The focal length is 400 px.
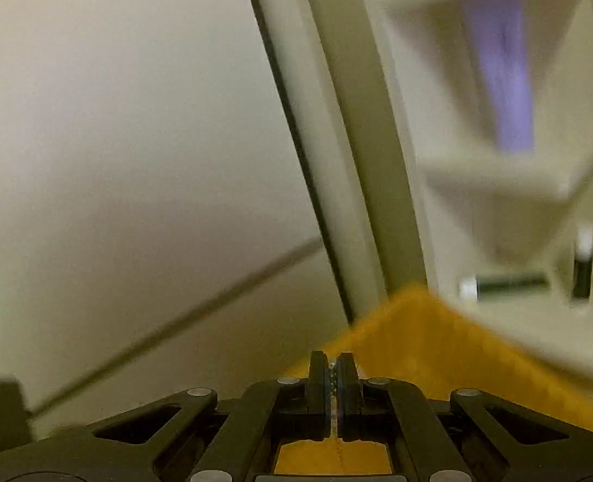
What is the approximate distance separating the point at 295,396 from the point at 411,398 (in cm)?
2.7

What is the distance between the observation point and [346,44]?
1.296 ft

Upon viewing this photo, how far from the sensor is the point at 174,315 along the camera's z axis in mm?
438

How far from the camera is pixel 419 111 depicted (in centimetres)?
27.6

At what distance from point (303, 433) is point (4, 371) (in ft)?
1.407

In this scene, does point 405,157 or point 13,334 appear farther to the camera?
point 13,334

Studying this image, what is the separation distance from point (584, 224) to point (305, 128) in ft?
1.029

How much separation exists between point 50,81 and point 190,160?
17.5 cm

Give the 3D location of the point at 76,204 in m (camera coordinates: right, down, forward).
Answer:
(-0.219, -0.038, 0.364)

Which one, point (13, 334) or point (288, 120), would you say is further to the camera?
point (288, 120)

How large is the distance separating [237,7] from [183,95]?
0.399ft

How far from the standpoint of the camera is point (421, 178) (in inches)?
11.24

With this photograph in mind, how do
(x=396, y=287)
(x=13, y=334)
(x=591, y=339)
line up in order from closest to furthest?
(x=591, y=339), (x=13, y=334), (x=396, y=287)

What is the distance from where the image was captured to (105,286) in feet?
1.289

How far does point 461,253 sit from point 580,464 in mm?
299

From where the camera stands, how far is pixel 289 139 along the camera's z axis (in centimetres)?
47.3

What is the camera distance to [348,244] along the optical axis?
0.512 meters

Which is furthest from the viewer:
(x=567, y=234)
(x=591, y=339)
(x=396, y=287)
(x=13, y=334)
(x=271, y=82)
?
(x=396, y=287)

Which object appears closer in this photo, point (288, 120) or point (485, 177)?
point (485, 177)

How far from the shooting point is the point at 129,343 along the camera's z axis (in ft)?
1.366

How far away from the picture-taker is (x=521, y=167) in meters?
0.223

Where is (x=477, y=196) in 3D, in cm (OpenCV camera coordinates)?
(15.6, -4.0, 32.9)

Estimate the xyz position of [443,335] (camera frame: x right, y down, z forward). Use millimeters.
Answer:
(120, 77, 315)
